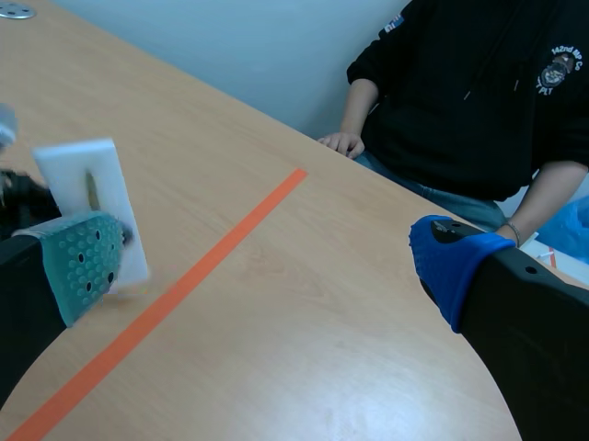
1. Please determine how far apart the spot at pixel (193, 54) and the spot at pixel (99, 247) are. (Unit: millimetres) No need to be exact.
1021 millimeters.
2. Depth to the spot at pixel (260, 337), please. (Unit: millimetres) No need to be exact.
370 millimeters.
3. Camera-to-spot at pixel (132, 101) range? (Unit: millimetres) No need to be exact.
594 millimeters.
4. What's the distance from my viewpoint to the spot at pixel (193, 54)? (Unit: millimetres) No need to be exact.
984 millimeters.
